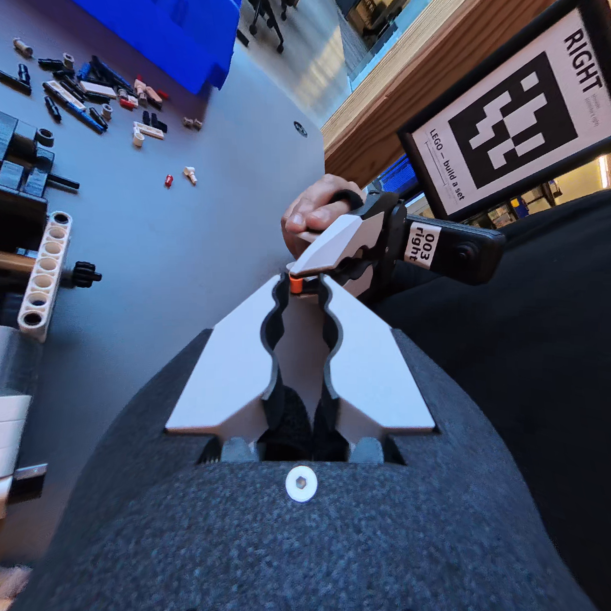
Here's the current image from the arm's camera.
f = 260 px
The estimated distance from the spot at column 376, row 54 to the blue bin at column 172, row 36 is 538.4 cm.
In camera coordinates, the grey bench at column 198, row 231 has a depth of 24.1 cm.
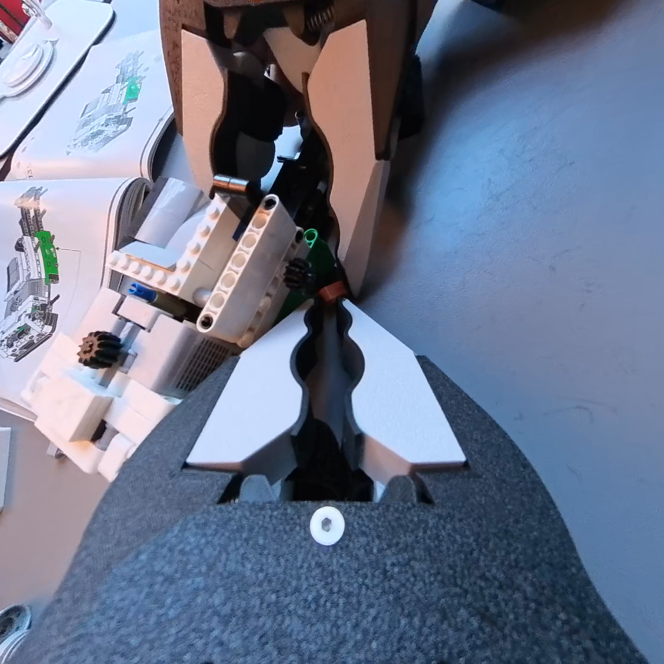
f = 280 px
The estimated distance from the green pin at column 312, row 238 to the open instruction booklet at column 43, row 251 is 24.2 cm.
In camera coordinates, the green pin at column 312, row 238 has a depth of 13.5 cm.
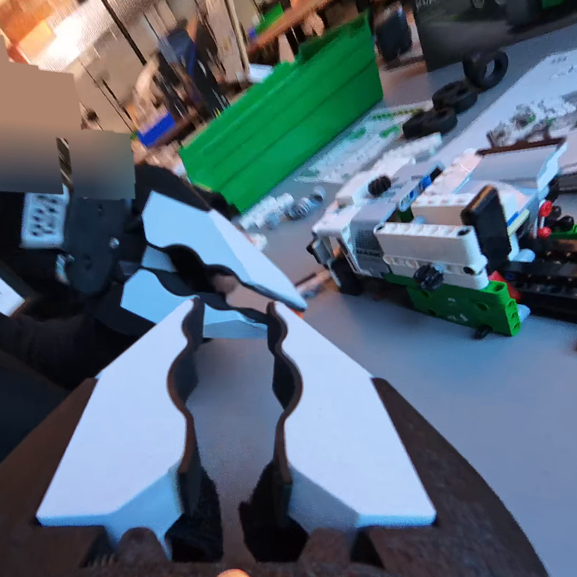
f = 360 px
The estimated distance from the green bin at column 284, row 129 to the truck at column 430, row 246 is 41.2 cm.
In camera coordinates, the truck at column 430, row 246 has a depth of 19.4 cm.
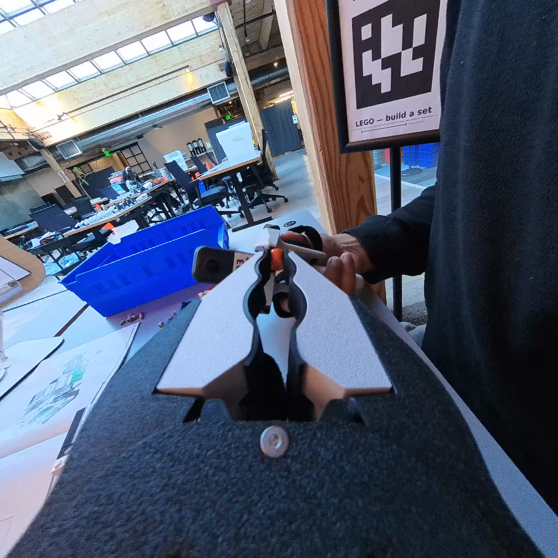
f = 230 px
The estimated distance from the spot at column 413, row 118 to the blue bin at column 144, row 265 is 62.3 cm.
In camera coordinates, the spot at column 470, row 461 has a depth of 5.0 cm.
